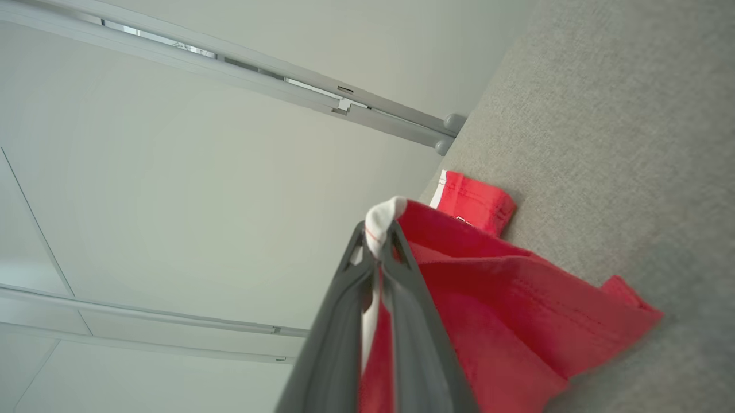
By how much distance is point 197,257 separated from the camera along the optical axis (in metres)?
0.84

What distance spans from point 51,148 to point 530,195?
916mm

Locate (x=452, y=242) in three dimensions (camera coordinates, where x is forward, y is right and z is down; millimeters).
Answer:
(134, 40, 18)

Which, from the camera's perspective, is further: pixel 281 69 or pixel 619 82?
pixel 281 69

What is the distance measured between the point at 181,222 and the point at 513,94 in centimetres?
82.6

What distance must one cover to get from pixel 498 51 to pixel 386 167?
34.3 centimetres

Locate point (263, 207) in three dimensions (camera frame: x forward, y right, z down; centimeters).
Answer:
(75.2, -27.6, 0.6)

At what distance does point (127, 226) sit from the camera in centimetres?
74.3

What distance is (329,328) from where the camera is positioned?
6.6 cm

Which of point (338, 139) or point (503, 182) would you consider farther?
point (338, 139)

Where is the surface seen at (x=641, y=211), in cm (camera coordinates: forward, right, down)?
(12.5, 12.4, 0.3)

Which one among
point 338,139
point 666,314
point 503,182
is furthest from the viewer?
point 338,139

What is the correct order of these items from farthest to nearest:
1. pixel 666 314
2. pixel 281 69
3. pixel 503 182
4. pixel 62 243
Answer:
pixel 62 243
pixel 281 69
pixel 503 182
pixel 666 314

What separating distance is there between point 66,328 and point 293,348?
81.0cm

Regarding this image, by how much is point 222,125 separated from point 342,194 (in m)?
0.32

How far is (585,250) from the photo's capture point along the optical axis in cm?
14.5

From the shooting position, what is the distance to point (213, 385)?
3.290 feet

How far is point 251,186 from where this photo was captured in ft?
2.33

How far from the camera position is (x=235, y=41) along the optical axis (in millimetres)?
525

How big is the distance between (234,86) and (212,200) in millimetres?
306

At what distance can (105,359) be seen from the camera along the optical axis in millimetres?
964

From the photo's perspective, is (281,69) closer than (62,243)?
Yes

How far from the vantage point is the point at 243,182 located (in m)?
0.70
